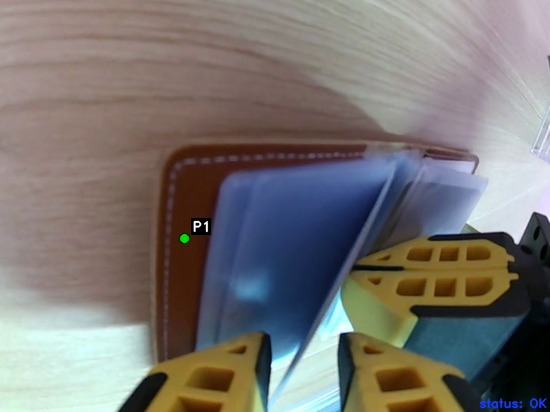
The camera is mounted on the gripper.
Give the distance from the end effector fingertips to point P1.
1.9 inches.
